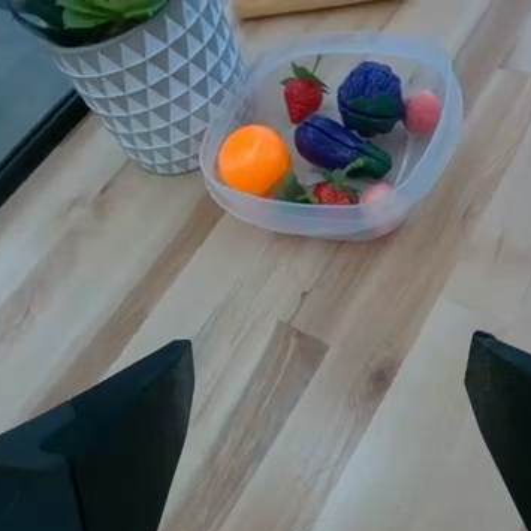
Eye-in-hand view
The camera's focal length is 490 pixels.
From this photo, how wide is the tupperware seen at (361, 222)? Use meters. 0.182m or so.
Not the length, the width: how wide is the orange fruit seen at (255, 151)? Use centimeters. Close to 4.8cm.
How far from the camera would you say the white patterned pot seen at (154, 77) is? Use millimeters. The camera is 338mm from the white patterned pot seen at (154, 77).
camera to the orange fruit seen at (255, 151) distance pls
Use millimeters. Looks like 334mm.
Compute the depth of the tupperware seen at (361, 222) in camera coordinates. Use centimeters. About 29.6cm.
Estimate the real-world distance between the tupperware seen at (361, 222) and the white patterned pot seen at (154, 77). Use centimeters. Estimated: 17.8cm.
